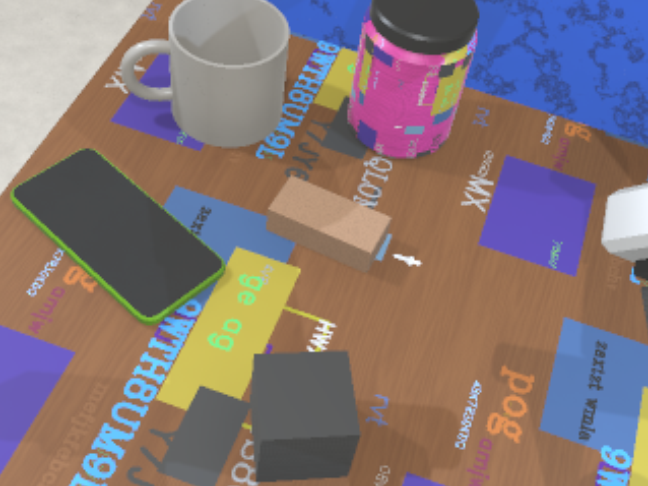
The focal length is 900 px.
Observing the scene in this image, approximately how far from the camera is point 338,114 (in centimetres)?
74.3

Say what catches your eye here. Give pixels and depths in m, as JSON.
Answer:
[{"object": "box", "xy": [328, 224], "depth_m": 0.636}, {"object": "jar", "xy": [411, 64], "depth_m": 0.642}, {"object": "mug", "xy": [216, 90], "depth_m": 0.663}, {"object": "phone", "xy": [118, 234], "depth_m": 0.631}]

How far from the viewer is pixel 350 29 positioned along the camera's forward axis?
1.110 meters

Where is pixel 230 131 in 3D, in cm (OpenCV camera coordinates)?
(-7.1, -8.4, 69.4)

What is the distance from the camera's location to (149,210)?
2.124ft

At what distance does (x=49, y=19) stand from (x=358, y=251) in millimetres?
1447

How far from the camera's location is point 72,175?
2.165 ft

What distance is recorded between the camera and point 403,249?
26.05 inches

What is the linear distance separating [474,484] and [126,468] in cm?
21.2

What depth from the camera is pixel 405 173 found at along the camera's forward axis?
71.0cm

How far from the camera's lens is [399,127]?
0.688m

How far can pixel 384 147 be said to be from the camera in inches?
27.83

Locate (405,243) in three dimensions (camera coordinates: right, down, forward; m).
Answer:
(0.060, 0.000, 0.665)
